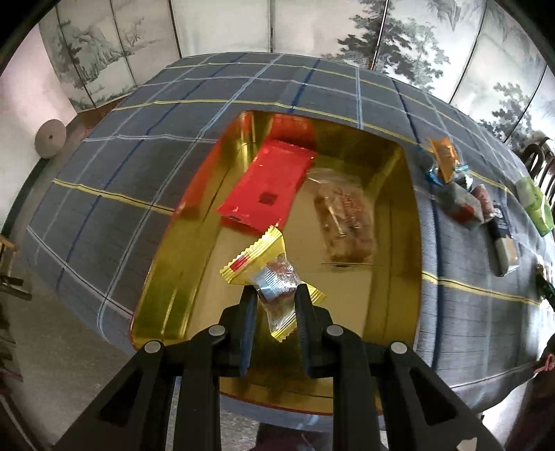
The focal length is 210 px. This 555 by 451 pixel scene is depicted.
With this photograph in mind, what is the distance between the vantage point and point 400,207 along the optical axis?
0.562 ft

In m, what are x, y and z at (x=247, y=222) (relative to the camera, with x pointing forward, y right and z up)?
(0.177, -0.024, 0.011)

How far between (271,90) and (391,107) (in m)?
0.225

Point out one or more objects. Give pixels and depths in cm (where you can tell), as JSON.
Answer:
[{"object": "gold tin", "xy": [193, 222], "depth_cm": 16.7}, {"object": "small yellow-edged candy packet", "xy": [269, 274]}, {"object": "orange packet", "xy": [444, 158], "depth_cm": 21.3}, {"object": "red packet", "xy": [269, 189], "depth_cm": 18.9}]

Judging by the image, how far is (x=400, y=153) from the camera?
0.179m

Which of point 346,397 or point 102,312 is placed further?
point 102,312

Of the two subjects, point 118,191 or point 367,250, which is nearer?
point 367,250

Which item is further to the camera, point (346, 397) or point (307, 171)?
point (307, 171)

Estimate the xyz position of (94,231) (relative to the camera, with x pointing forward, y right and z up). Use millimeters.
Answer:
(185, -216, 5)

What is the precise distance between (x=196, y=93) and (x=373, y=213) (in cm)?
36.8

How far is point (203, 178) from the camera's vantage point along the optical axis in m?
0.161

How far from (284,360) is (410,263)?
11.9 centimetres

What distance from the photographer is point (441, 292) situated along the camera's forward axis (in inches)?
6.20

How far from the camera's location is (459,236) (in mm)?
188

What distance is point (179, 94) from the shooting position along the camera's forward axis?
31.8cm

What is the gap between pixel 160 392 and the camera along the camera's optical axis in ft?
0.147

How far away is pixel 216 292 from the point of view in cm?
16.3

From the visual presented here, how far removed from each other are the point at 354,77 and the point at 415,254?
0.455 meters
